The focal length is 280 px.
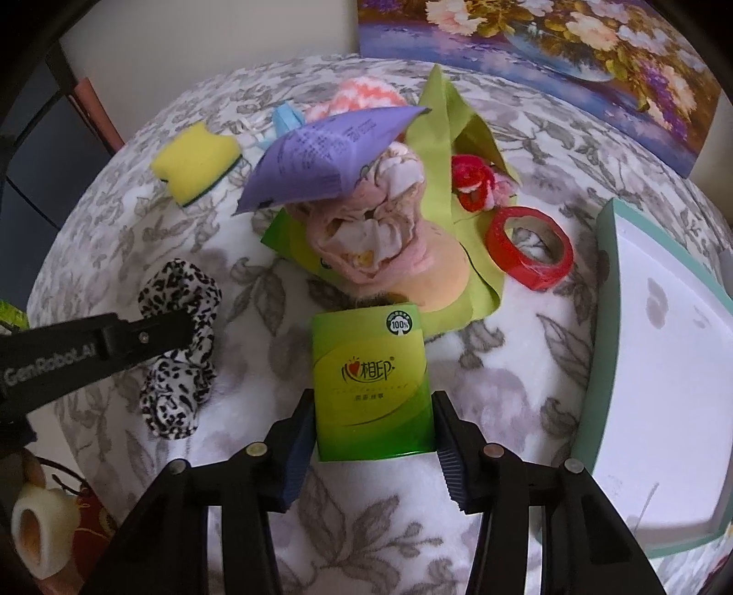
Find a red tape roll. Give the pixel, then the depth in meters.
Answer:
(529, 247), 0.159 meters

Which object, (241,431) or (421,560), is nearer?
(421,560)

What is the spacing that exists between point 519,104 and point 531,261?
26.5 cm

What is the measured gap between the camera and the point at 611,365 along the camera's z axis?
0.104 m

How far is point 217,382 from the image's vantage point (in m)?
0.147

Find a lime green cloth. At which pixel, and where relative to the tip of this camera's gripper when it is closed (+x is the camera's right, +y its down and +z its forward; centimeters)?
[449, 137], offset (4.0, -13.4, -0.8)

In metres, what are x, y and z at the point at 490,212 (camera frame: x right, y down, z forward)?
(0.080, -0.074, 0.166)

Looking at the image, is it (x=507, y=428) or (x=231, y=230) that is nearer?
(x=507, y=428)

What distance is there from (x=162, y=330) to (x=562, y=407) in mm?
210

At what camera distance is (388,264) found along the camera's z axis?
0.389ft

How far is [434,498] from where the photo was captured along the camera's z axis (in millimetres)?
117

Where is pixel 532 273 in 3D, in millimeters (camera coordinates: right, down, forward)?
(89, -27, 137)

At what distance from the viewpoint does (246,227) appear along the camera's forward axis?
18.6cm

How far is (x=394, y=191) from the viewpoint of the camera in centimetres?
12.2

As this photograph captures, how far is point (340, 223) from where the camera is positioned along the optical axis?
115 mm

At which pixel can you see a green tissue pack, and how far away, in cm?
(372,385), 10.6 cm

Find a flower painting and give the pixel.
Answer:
(550, 51)

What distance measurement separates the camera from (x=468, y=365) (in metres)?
0.139

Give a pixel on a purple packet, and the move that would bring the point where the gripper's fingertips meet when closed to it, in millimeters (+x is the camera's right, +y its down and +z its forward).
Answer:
(325, 156), offset (-19, -103, -32)

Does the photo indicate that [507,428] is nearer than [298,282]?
Yes

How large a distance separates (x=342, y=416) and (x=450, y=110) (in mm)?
157

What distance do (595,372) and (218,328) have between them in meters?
0.227
